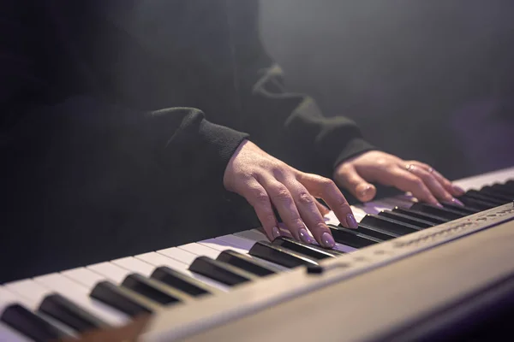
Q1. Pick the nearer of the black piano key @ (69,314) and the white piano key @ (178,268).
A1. the black piano key

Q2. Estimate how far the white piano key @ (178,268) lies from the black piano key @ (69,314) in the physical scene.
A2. roughly 6.7 inches

